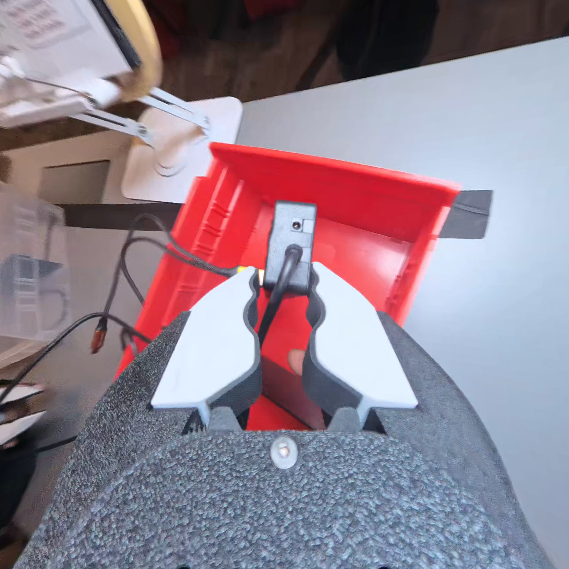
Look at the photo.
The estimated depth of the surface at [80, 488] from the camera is 0.05m.
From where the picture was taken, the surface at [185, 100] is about 1.46m away.
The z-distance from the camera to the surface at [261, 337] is 0.13m.
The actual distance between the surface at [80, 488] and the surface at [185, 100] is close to 1.92m.
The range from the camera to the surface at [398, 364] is 0.07m.
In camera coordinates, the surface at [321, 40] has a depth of 1.13m.
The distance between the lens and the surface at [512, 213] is 0.21m.
